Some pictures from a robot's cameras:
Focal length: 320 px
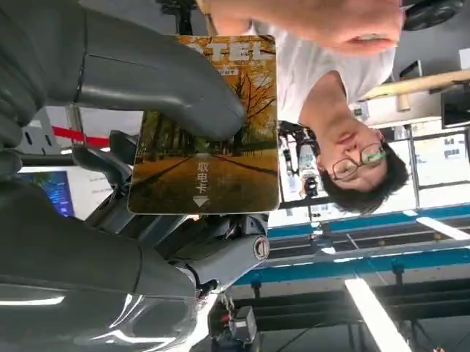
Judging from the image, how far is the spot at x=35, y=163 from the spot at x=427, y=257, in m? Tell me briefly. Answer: That's roughly 4.33 meters.
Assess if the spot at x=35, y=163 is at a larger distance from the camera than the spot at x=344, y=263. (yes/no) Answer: no
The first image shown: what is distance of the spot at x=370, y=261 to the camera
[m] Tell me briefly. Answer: Depth: 3.98 meters.
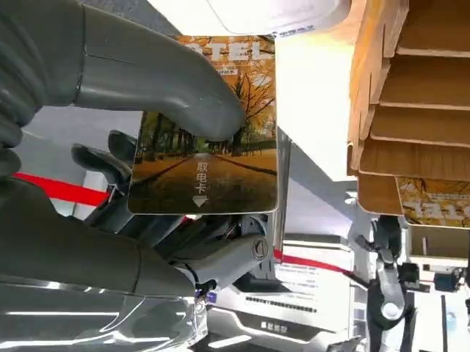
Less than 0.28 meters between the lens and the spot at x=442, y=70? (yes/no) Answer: yes
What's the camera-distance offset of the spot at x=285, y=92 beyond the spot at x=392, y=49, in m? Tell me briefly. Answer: Looks like 0.20 meters.
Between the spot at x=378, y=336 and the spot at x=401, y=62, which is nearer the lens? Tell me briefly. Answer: It looks like the spot at x=401, y=62 is nearer.
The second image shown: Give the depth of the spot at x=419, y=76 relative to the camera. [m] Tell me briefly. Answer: Close to 0.17 meters.
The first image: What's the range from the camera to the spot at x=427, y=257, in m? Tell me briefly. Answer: About 3.93 meters from the camera.
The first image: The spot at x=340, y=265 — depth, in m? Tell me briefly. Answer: 4.02 meters or so.
